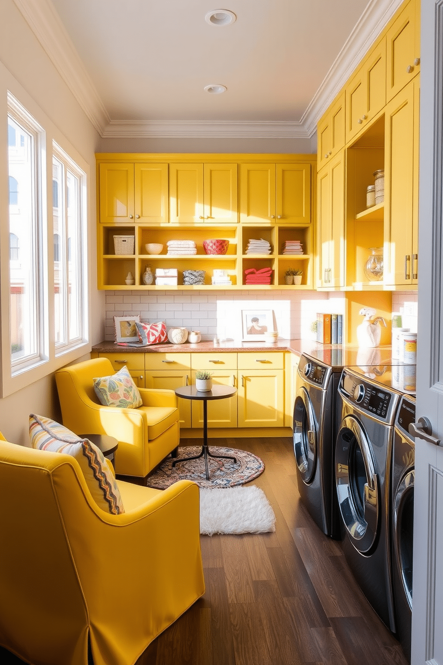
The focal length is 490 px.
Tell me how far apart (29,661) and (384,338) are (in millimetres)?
2995

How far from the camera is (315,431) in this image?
284 cm

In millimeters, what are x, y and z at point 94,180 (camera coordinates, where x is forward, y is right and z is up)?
(4664, -1215, 1449)

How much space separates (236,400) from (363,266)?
171cm

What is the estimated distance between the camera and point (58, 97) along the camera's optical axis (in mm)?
3414

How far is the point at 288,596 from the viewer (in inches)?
86.2

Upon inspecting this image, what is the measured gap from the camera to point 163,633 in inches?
76.5

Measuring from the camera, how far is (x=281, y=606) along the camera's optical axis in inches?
83.4

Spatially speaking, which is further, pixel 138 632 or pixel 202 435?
pixel 202 435

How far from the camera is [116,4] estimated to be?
285 cm

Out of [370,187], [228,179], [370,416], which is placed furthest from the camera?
[228,179]

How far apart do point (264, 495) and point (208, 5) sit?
3.04m

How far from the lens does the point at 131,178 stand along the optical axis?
4.74 meters

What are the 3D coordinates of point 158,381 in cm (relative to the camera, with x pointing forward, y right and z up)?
(449, -58, -45)

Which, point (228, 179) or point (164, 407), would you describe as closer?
point (164, 407)

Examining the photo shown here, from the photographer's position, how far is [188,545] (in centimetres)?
204

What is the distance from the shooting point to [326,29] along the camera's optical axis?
3148 millimetres

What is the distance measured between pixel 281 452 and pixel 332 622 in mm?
2244

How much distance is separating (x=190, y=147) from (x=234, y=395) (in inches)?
99.7

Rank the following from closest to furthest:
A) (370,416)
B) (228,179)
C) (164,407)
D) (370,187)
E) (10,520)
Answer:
(10,520) < (370,416) < (370,187) < (164,407) < (228,179)

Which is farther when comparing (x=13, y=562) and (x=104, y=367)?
(x=104, y=367)

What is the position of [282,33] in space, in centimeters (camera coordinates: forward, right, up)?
(319, 39, 195)

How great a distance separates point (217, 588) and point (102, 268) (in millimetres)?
3293
